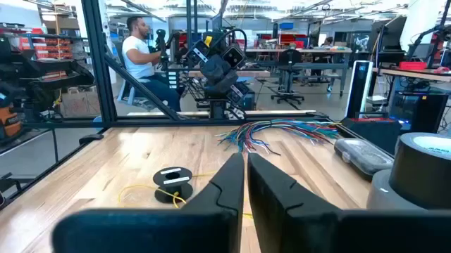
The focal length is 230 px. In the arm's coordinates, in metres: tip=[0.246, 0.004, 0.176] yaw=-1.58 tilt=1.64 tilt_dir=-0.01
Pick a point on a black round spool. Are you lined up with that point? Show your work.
Black round spool: at (420, 176)
Going straight down, the gripper lands: below the image
Error right in the image ≈ 0.235 m
Error up in the image ≈ 0.154 m
Image right, in the arm's axes = (cos(yaw), sin(yaw)) = (cos(-1.58), sin(-1.58)) = (-0.009, -1.000)
Image up, in the arm's axes = (-sin(yaw), cos(yaw)) = (1.000, -0.009)
Move = error right · image right + error up · image up = 0.235 · (-0.009, -1.000) + 0.154 · (1.000, -0.009) = (0.152, -0.236) m
New position = tip + move = (0.246, 0.004) + (0.152, -0.236) = (0.398, -0.232) m
Distance to move = √(0.152² + (-0.236)²) = 0.281 m
Lined up (within 0.02 m)? 0.281 ≥ 0.02, so no
